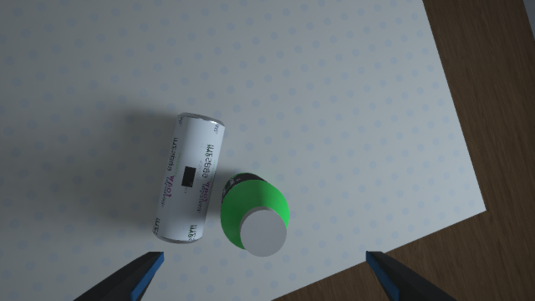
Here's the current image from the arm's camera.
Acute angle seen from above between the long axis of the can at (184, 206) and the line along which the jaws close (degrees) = 78
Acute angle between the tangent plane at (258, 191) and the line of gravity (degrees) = 25
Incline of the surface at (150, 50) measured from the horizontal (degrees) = 0
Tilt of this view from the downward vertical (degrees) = 9
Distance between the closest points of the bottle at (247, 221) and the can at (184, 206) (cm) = 1.3
